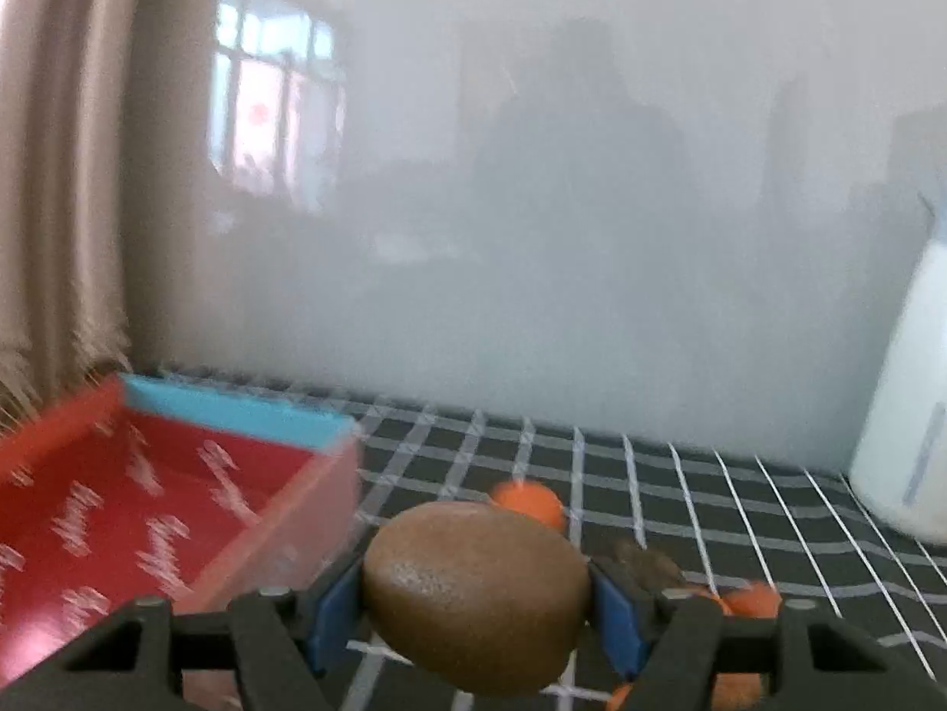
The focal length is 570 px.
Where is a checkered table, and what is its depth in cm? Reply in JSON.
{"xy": [911, 602], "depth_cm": 26.4}
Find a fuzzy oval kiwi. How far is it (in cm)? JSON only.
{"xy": [479, 593], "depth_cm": 11.1}
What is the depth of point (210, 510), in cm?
28.6
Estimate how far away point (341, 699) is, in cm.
19.3
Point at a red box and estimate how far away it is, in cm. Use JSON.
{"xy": [105, 510], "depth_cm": 26.8}
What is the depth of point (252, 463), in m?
0.30
